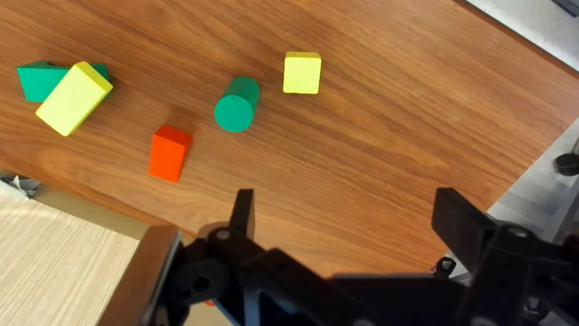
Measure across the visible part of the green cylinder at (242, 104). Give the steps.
Physical size ≈ 2.6 cm
Edge pixels: (220, 99), (255, 108)
Size in the image = √((255 − 220)² + (108 − 99)²) = 36 px
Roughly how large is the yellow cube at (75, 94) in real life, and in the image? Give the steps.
Physical size ≈ 6.2 cm
Edge pixels: (49, 125), (97, 71)
Size in the image = √((97 − 49)² + (125 − 71)²) = 72 px
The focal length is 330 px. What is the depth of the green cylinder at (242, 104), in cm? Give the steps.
Distance = focal length × physical size ÷ size in the image = 330 × 2.6 ÷ 36 = 23.8 cm
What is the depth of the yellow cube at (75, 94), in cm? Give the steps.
Distance = focal length × physical size ÷ size in the image = 330 × 6.2 ÷ 72 = 28.4 cm
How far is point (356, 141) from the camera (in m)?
0.322
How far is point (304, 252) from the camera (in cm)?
38.8
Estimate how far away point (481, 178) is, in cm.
33.5
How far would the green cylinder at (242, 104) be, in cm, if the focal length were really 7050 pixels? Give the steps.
Distance = focal length × physical size ÷ size in the image = 7050 × 2.6 ÷ 36 = 509.2 cm
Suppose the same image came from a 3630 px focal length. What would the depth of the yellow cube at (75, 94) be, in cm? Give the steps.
Distance = focal length × physical size ÷ size in the image = 3630 × 6.2 ÷ 72 = 312.6 cm
